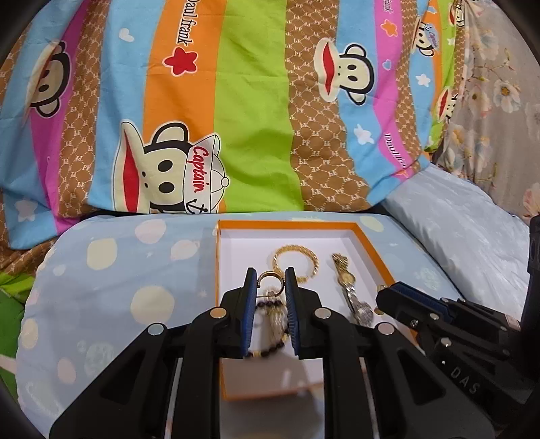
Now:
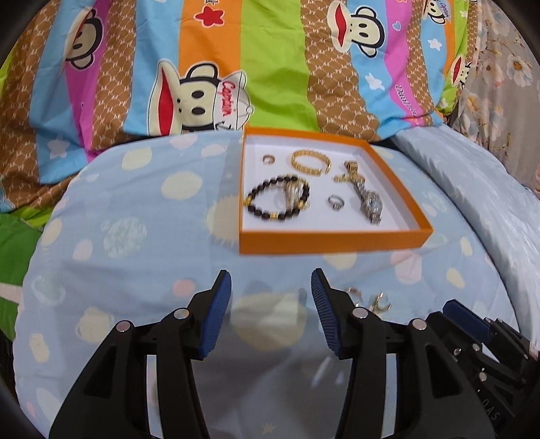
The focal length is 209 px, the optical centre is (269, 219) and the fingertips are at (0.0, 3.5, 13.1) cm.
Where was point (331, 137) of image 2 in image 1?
[318, 223]
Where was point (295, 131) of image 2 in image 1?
[277, 221]
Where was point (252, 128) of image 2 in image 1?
[228, 220]
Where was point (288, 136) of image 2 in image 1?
[269, 228]
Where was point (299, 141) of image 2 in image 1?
[281, 233]
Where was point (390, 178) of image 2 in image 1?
[381, 271]
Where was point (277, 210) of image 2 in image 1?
[260, 348]
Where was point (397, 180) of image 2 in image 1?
[388, 274]
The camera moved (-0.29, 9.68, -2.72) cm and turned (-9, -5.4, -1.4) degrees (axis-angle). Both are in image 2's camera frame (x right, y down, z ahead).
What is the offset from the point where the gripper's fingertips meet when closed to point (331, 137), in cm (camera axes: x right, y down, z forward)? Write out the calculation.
Match in image 1: (318, 223)
Lens distortion: too large to triangulate
Depth ≈ 31.1 cm
Right of the camera ≈ 10.0 cm
Down from the camera ≈ -13.3 cm
Offset = (right, down, depth) - fingertips = (10.0, -13.3, 31.1) - (0.0, 3.5, 13.1) = (10.0, -16.8, 18.0) cm
Between the fingers? no
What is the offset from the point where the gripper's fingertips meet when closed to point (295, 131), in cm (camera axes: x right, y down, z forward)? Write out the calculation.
Match in image 1: (277, 221)
Lens distortion: too large to triangulate
Depth ≈ 30.2 cm
Right of the camera ≈ 4.0 cm
Down from the camera ≈ -13.6 cm
Offset = (right, down, depth) - fingertips = (4.0, -13.6, 30.2) - (0.0, 3.5, 13.1) = (4.0, -17.1, 17.1) cm
Between the fingers? no
